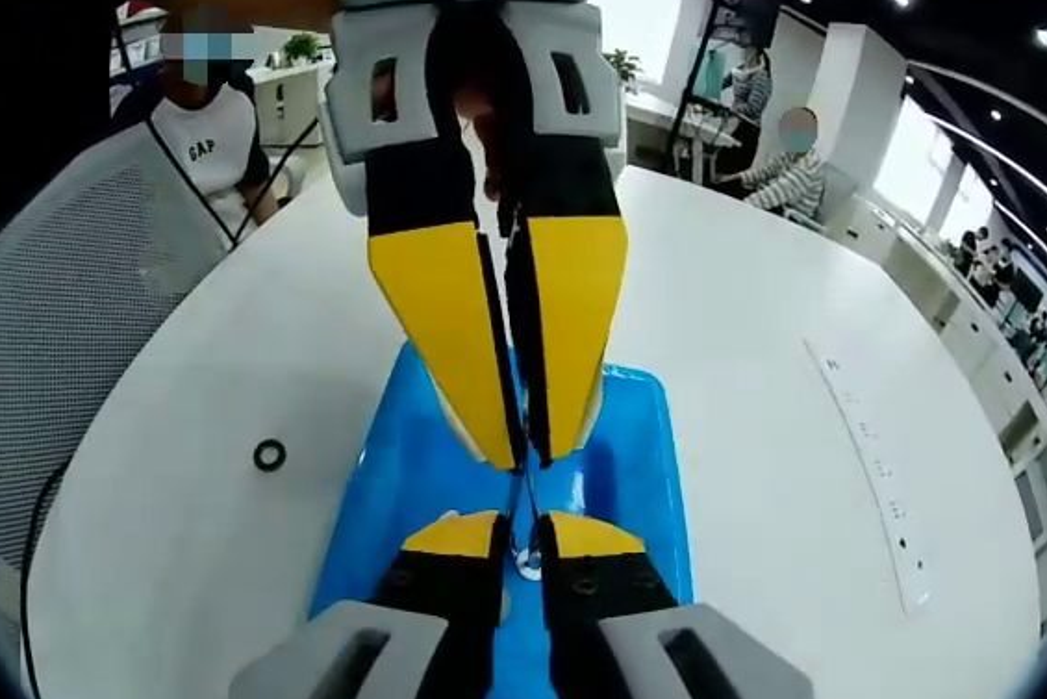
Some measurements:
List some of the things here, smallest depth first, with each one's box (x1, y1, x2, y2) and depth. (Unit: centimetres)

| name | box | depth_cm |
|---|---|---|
| green potted plant | [282, 32, 324, 67] | 228.7 |
| green potted plant | [604, 50, 641, 93] | 236.8 |
| white cabinet | [248, 61, 332, 148] | 241.2 |

